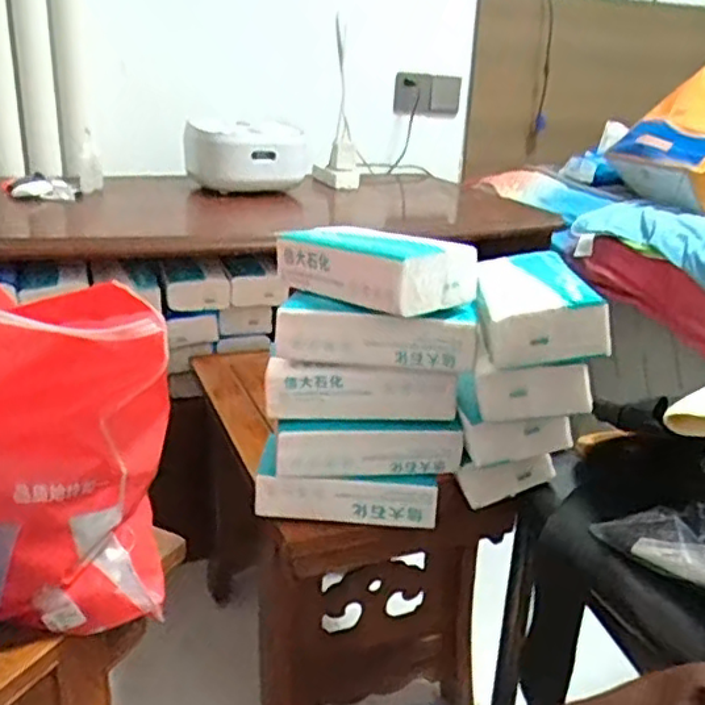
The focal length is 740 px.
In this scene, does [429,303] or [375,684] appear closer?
[429,303]

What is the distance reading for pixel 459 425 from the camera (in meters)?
0.691

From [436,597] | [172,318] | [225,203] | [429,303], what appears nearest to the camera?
[429,303]

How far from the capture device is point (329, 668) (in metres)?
0.922

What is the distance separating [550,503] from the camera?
2.431 ft

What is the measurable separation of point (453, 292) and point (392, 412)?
130 mm

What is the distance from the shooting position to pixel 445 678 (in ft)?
3.248

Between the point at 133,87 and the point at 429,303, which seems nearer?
the point at 429,303

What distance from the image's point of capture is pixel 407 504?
2.329 feet

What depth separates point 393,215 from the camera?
5.604ft

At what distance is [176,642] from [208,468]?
25.8 cm

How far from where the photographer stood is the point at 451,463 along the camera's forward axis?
0.701m

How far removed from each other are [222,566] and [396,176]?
0.996 meters

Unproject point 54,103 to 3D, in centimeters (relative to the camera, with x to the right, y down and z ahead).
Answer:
(-57.0, -47.7, 141.7)

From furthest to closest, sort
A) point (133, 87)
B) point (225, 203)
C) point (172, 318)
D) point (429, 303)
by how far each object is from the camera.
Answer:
point (133, 87) > point (225, 203) > point (172, 318) > point (429, 303)

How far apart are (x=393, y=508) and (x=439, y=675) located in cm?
40.2

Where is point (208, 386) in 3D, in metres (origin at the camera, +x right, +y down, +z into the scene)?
(-0.208, 0.048, 1.069)

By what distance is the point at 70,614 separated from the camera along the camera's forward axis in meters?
0.557

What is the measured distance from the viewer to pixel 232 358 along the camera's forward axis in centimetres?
110.3

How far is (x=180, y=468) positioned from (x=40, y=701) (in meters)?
0.600

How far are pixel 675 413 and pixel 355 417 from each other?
0.889ft

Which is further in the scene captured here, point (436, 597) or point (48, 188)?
point (48, 188)

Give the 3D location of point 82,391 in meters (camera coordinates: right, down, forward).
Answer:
(-0.194, 0.028, 0.531)
